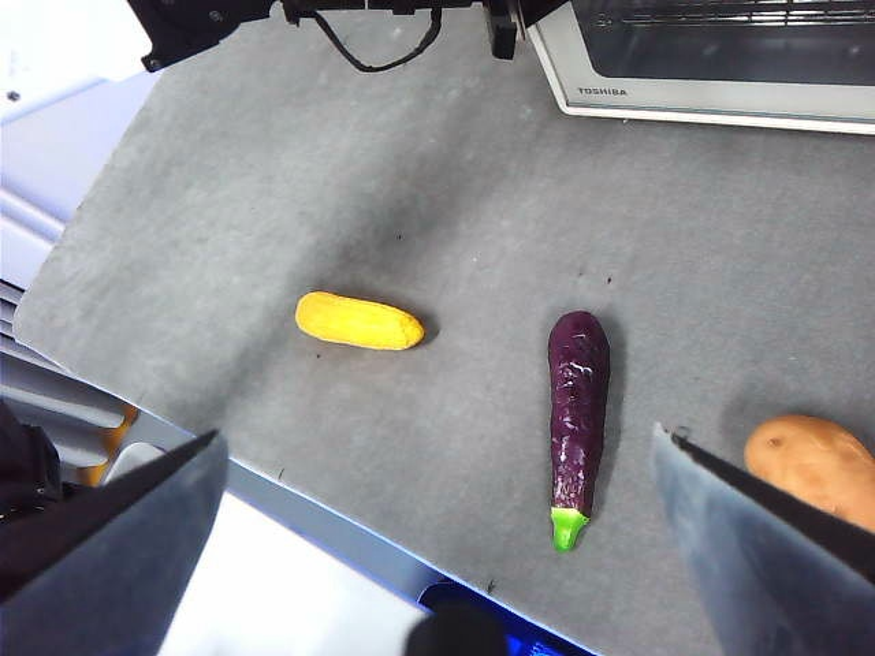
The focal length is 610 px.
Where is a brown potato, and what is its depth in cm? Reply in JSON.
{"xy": [807, 457], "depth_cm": 33.9}
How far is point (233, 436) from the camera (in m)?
0.59
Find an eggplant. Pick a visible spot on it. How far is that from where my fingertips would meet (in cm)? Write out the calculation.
Where the fingertips would meet: at (447, 445), depth ≈ 13.4 cm
Eggplant: at (579, 351), depth ≈ 43.8 cm
Ahead = object depth - fingertip depth = 43.8 - 13.4 = 30.4 cm
Right of the fingertips ≈ 9.3 cm
Down from the fingertips ≈ -0.8 cm
Distance = √(ahead² + right² + down²) = √(30.4² + 9.3² + (-0.8)²) = 31.8 cm
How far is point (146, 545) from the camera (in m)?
0.10
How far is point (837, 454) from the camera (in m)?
0.33
